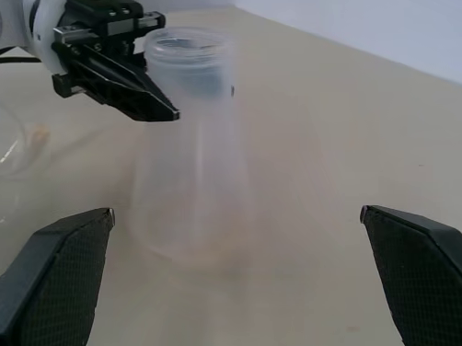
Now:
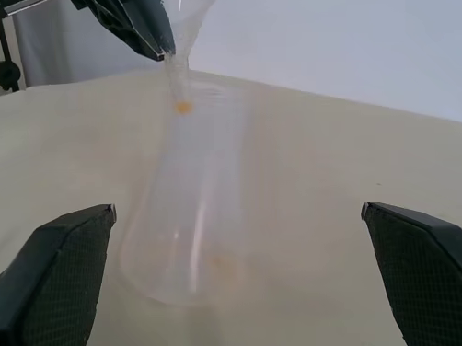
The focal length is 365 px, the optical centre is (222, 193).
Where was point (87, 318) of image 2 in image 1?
on the gripper
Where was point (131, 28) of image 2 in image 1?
moved
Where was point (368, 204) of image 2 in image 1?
on the gripper
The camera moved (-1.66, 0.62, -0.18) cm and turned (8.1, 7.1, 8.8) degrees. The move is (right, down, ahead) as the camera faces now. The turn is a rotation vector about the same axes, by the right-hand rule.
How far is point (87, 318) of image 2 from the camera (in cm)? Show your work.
Match in image 1: it moves with the camera, so can't triangulate
Depth by eye ≈ 8.0 cm
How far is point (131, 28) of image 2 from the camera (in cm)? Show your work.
Match in image 1: it moved, so can't triangulate
Depth by eye ≈ 17.0 cm
